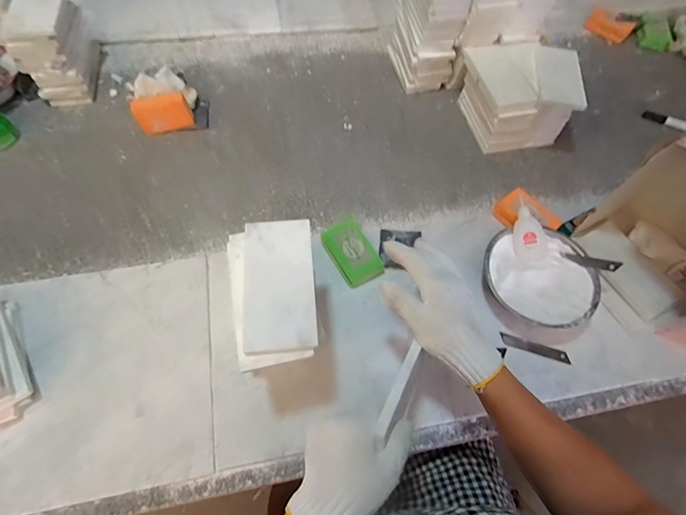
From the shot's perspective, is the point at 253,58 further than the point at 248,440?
Yes

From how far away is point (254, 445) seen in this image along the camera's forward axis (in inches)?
18.66

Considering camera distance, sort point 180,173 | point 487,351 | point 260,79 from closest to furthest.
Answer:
point 487,351 < point 180,173 < point 260,79

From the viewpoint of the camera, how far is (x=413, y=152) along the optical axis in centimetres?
71.3

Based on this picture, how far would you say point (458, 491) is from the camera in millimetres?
512

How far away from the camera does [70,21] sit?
0.682 meters

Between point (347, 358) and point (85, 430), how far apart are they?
0.346 metres

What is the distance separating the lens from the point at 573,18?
3.116 feet

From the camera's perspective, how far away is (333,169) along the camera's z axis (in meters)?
0.683

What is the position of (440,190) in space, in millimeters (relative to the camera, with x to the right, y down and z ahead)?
(178, -123, 679)

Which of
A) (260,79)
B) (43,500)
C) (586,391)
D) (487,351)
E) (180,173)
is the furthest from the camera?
(260,79)

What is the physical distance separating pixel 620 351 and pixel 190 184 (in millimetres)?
747

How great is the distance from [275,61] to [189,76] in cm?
18.8

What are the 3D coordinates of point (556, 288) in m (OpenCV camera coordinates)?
(0.314, 0.046, 0.547)

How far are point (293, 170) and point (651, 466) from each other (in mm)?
1537

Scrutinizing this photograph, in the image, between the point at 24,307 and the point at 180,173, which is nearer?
the point at 24,307

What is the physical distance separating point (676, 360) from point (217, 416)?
667mm

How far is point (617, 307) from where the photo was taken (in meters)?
0.581

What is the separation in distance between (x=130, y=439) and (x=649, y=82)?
47.55 inches

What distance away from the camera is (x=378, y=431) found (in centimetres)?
32.8

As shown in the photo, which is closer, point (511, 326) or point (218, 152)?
point (511, 326)

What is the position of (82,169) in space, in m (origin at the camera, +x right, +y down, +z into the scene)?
(-0.467, -0.158, 0.669)

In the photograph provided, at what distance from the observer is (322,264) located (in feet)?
1.918
